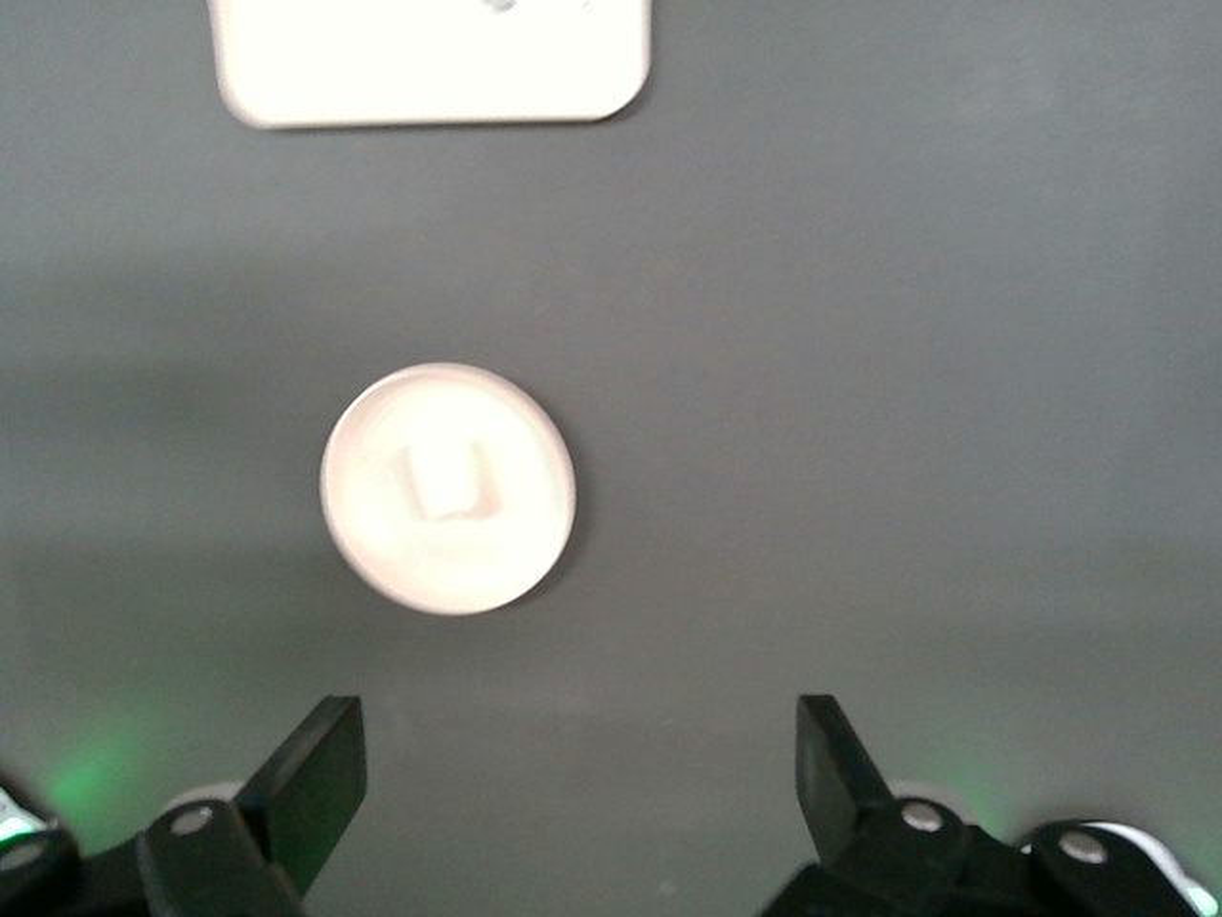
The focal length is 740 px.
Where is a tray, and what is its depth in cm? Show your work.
Position in the image: (430, 67)
Edges: (216, 64), (650, 64)
Size in the image = 650 − 216 = 434 px
Actual size ≈ 31.8 cm
Distance from the camera = focal length × actual size ÷ size in the image = 740 × 31.8 ÷ 434 = 54.2 cm
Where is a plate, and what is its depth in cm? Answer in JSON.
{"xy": [449, 490], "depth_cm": 54.8}
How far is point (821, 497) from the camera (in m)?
0.575
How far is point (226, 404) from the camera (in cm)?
59.8
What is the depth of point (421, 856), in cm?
68.5
